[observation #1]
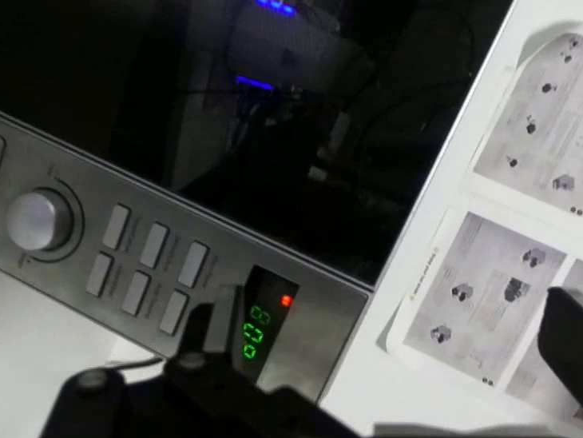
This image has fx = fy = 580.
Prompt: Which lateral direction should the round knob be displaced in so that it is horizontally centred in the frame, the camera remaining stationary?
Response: right

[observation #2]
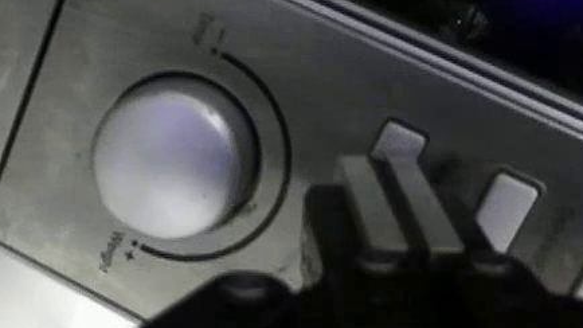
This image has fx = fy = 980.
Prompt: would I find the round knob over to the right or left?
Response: left

